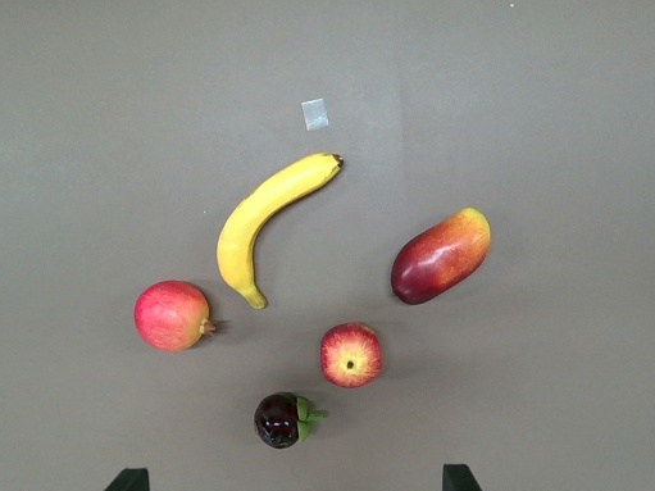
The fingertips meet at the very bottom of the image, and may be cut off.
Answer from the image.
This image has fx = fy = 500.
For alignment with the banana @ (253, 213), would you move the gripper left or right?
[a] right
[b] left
b
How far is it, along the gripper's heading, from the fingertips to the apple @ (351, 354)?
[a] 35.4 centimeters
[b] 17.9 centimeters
a
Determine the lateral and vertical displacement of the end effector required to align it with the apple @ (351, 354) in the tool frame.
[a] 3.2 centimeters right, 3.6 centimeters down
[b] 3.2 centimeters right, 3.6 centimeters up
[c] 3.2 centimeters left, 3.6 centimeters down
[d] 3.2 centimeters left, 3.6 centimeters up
a
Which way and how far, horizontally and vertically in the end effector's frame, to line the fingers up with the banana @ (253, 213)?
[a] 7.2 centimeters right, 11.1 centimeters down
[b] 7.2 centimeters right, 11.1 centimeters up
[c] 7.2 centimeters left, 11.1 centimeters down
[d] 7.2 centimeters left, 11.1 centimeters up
d
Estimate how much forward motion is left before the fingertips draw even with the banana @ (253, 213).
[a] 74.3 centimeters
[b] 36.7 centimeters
b
